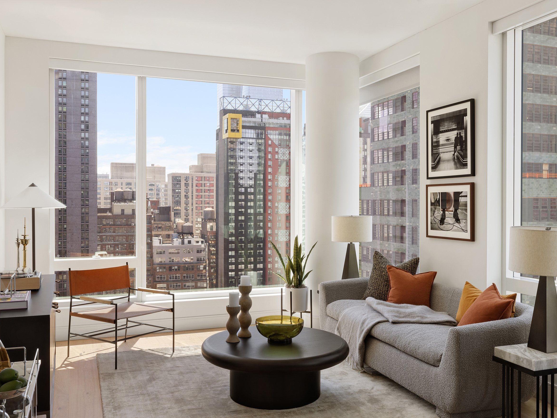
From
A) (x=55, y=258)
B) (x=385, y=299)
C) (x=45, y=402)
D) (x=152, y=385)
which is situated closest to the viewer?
(x=45, y=402)

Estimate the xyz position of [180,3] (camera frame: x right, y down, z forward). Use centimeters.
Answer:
(-80, -167, 394)

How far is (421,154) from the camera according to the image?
4.39 metres

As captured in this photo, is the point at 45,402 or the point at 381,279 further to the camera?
the point at 381,279

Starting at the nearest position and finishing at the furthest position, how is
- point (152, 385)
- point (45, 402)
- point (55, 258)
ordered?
point (45, 402)
point (152, 385)
point (55, 258)

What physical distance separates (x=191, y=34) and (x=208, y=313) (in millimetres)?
2876

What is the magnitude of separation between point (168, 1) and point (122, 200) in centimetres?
214

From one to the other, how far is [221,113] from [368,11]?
210 centimetres

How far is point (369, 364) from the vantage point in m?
3.62

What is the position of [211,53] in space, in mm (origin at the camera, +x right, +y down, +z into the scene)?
(-732, -1689, 5247)

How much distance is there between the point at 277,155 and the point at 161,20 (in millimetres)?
2066

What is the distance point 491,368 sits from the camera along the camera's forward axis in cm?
283

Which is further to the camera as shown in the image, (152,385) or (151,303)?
(151,303)

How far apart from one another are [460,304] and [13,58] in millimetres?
4577

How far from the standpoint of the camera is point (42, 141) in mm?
4778

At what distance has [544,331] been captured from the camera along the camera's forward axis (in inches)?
103

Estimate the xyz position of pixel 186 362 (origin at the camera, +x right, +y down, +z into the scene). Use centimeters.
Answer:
(-76, 127, 401)

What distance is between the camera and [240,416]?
2943 millimetres

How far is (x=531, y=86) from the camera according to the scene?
3515mm

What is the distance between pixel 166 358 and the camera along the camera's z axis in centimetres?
412

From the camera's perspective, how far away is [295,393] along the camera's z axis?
3051 millimetres

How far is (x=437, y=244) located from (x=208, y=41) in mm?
2959

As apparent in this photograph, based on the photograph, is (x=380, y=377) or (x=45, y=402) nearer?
(x=45, y=402)
